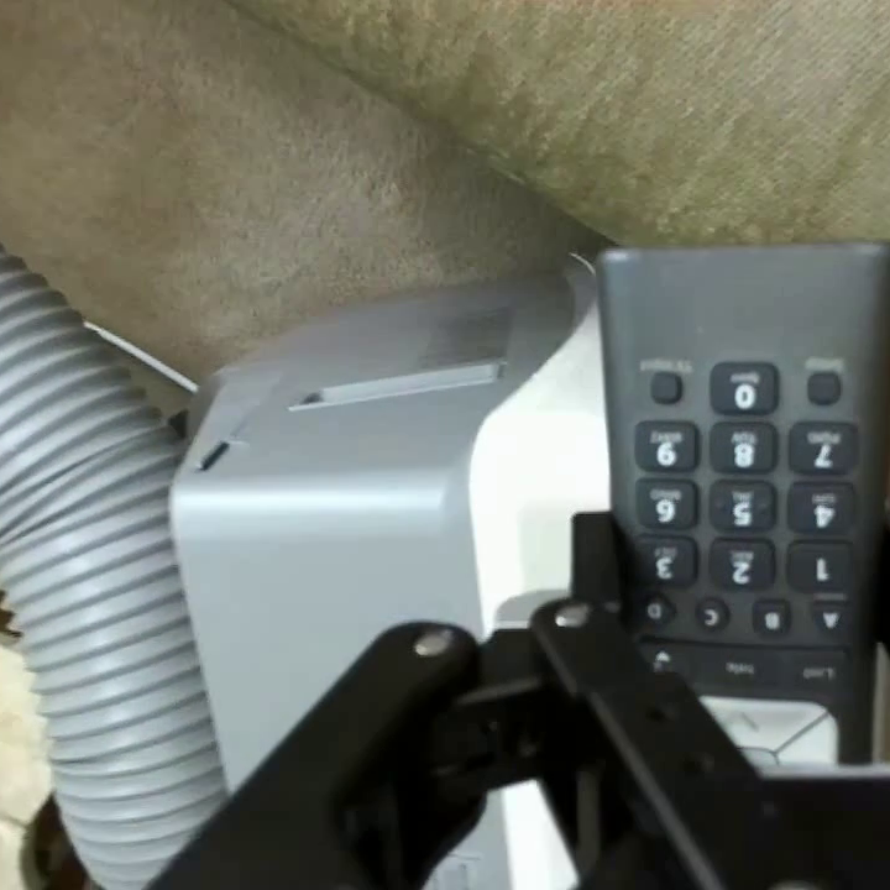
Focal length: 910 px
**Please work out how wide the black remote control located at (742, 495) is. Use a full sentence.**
Width-wise, the black remote control located at (742, 495) comes in at 4.5 cm.

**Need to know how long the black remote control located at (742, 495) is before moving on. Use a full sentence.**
The longest side of the black remote control located at (742, 495) is approximately 7.8 cm.

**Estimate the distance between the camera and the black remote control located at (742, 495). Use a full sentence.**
Looking through the camera, the black remote control located at (742, 495) is about 15.2 cm away.

